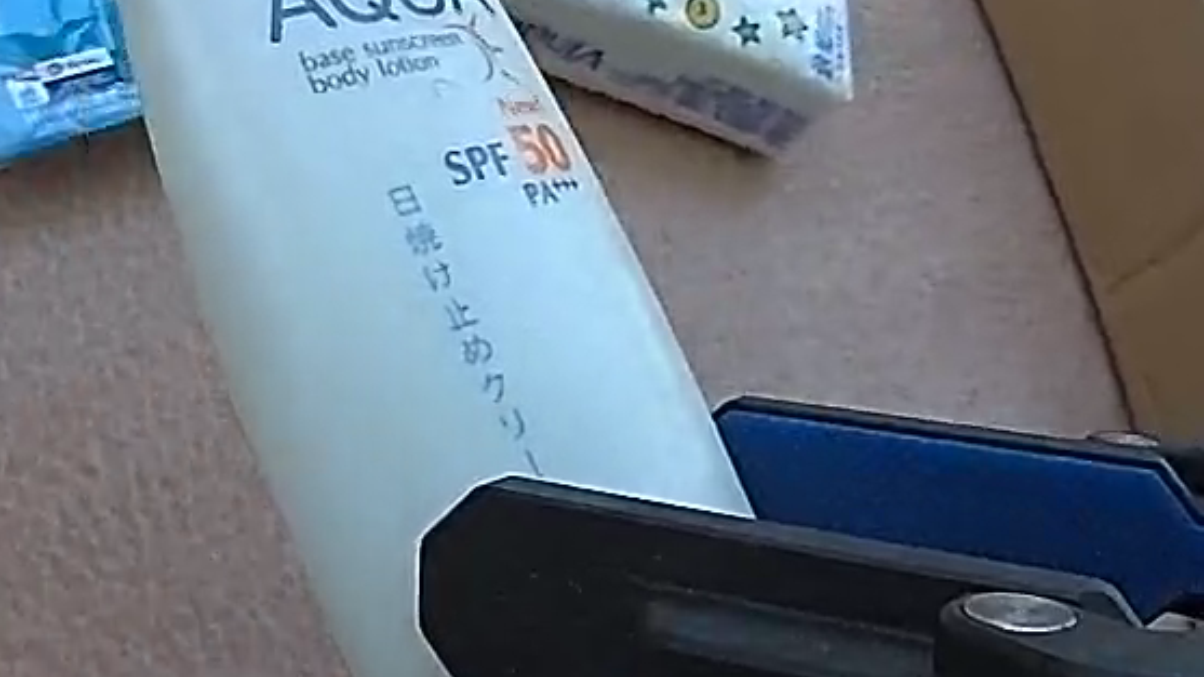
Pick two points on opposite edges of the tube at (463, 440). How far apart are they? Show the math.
True size ≈ 3.9 cm
Edges: (284, 518), (681, 347)
Apparent size = √((681 - 284)² + (518 - 347)²) = 432 px
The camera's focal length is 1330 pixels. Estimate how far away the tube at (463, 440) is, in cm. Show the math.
Depth = focal length · true size / apparent size = 1330 · 3.9 / 432 = 12.0 cm
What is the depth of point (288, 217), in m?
0.11
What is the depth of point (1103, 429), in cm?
28.7
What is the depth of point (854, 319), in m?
0.26
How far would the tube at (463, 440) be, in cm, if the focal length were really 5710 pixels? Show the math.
Depth = focal length · true size / apparent size = 5710 · 3.9 / 432 = 51.5 cm
